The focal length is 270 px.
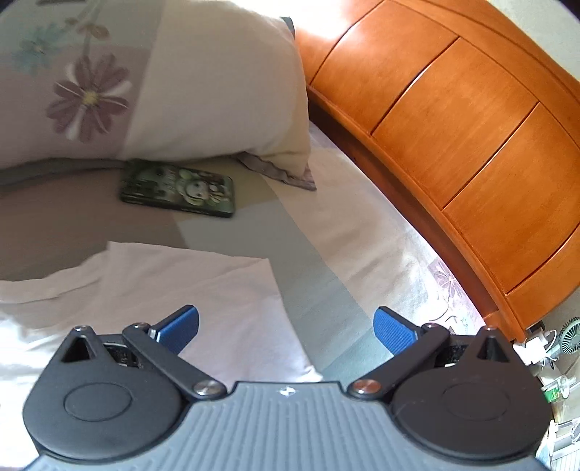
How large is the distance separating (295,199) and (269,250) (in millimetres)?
127

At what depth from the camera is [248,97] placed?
34.5 cm

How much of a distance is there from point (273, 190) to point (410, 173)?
0.362m

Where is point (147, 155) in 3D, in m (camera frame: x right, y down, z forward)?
(-0.193, -0.123, 0.325)

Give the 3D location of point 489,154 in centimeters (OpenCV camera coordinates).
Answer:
(44.5, -19.7, 44.4)

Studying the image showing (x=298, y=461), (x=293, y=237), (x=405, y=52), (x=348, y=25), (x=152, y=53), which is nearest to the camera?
(x=298, y=461)

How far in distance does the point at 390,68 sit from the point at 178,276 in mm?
674

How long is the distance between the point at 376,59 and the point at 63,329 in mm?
817

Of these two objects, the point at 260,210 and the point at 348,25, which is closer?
the point at 260,210

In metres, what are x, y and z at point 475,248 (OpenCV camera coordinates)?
(0.428, 0.009, 0.507)

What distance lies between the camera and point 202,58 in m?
0.281

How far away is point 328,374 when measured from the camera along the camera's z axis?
10.94 inches

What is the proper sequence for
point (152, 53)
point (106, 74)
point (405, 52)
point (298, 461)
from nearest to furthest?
point (298, 461) < point (106, 74) < point (152, 53) < point (405, 52)

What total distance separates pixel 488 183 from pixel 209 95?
0.567 meters

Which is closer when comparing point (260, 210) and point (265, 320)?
point (265, 320)

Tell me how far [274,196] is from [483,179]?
45.6cm

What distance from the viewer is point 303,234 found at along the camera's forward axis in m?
0.404

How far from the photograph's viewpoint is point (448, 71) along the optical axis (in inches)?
18.08

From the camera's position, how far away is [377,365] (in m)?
0.311

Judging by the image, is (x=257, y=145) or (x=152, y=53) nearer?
(x=152, y=53)

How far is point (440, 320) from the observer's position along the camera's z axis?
1.351ft

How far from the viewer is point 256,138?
0.391 meters

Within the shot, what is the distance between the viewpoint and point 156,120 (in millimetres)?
286
